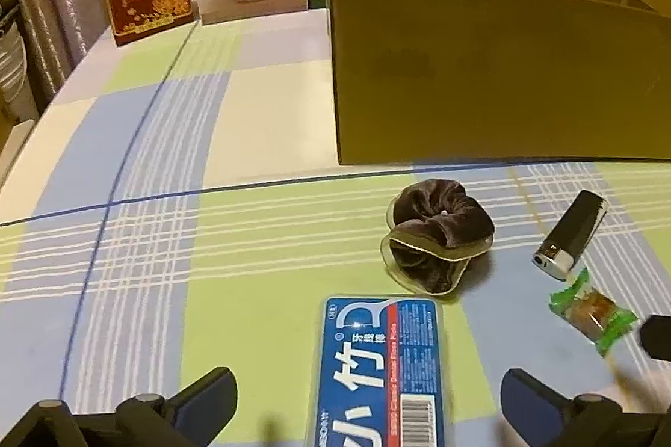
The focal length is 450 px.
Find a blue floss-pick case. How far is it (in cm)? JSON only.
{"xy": [380, 391], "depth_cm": 16.9}
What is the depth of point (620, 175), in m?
0.306
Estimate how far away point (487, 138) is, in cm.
29.1
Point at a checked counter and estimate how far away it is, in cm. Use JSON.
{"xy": [153, 256], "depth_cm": 25.2}
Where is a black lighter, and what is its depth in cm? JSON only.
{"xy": [570, 233], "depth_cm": 25.5}
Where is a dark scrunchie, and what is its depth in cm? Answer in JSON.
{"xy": [436, 238], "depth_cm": 21.6}
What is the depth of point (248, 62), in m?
0.400
